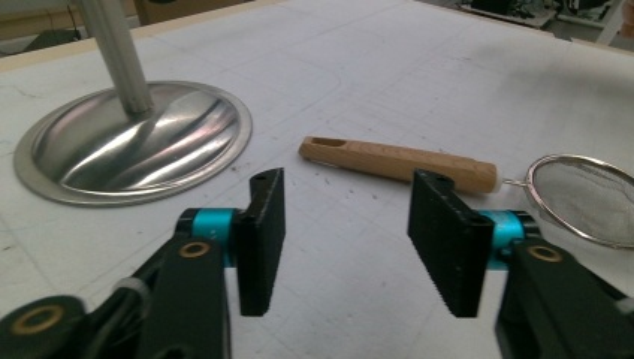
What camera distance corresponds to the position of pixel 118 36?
0.18 m

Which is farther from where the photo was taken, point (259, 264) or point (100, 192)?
point (100, 192)

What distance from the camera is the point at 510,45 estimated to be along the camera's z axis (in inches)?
16.75

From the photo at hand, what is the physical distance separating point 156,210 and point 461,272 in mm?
152

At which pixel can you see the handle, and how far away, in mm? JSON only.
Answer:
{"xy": [399, 159], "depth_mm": 196}

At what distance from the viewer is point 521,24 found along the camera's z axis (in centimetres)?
255.3

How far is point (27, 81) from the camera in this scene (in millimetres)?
266

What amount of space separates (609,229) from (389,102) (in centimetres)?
17.2

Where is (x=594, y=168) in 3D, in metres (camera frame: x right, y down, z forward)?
(0.181, -0.007, 0.209)

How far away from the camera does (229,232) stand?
3.00 inches

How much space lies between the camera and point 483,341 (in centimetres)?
13.0

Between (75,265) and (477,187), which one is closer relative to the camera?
(75,265)

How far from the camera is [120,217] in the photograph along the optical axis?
0.17 metres

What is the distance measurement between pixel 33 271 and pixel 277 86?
21.5 cm

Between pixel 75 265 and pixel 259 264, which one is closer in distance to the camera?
pixel 259 264

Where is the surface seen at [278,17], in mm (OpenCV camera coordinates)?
(-51, -225, 450)

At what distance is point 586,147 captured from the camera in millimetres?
250

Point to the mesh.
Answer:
(583, 199)

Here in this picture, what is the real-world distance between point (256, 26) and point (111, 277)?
368 millimetres
